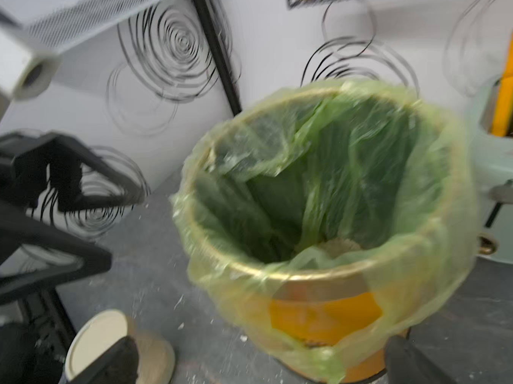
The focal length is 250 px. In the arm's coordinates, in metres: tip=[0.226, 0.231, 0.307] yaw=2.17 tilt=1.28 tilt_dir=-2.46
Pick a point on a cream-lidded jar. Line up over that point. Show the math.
Cream-lidded jar: at (91, 335)
Going straight down, the gripper lands: below the picture
Error right in the picture ≈ -0.271 m
Error up in the picture ≈ 0.085 m
Picture right, in the arm's axes = (cos(yaw), sin(yaw)) = (cos(2.17), sin(2.17)) = (-0.564, 0.826)
Picture up, in the arm's axes = (-sin(yaw), cos(yaw)) = (-0.826, -0.564)
Move = error right * picture right + error up * picture up = -0.271 * (-0.564, 0.826) + 0.085 * (-0.826, -0.564) = (0.083, -0.272) m
New position = tip + move = (0.226, 0.231) + (0.083, -0.272) = (0.309, -0.041) m
Distance to move = sqrt(0.083^2 + (-0.272)^2) = 0.284 m
Lined up already (within 0.02 m)? 0.284 >= 0.02, so no
